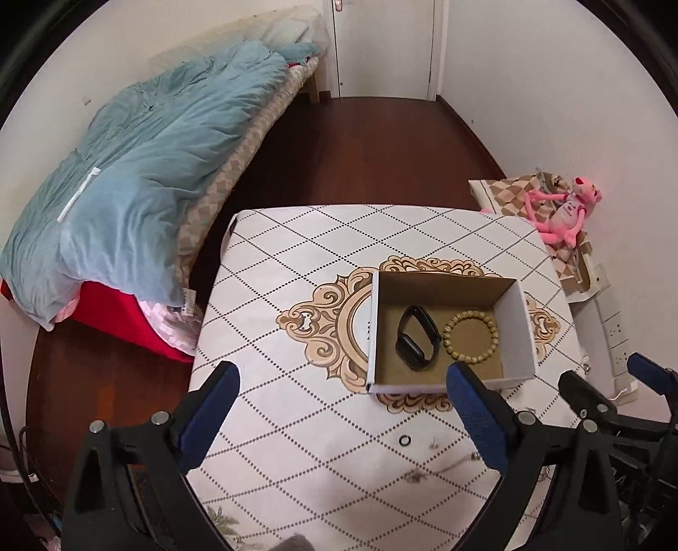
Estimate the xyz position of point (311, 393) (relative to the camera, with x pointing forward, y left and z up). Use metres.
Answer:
(0.281, 0.034, -0.121)

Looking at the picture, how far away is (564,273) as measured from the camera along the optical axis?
1.918ft

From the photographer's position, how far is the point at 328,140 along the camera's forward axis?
140.2cm

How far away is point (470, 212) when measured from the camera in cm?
41.5

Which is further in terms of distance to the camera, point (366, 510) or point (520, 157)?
point (520, 157)

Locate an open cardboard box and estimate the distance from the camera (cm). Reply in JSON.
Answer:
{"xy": [519, 322], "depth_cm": 24.8}

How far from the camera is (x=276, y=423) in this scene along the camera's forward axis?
0.263 meters

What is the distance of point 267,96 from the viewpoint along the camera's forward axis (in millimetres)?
709

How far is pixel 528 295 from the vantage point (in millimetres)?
325

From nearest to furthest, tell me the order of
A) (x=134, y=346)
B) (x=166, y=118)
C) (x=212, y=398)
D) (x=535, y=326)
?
(x=212, y=398)
(x=535, y=326)
(x=166, y=118)
(x=134, y=346)

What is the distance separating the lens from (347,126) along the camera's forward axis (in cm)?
149.9

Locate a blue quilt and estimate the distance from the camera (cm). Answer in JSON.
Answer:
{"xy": [140, 170], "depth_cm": 31.5}

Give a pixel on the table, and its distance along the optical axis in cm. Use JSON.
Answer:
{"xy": [297, 263], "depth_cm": 37.5}

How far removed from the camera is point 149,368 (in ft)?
2.461

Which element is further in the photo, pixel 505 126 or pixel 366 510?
pixel 505 126

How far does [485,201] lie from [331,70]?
1847 mm

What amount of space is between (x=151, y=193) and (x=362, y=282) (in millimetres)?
370

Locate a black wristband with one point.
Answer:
(418, 339)

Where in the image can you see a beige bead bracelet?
(470,337)

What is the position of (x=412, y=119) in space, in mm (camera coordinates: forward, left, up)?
(1564, -524, 1237)

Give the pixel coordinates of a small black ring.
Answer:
[406, 441]

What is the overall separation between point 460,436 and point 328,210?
15.32 inches

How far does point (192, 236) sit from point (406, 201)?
906 millimetres
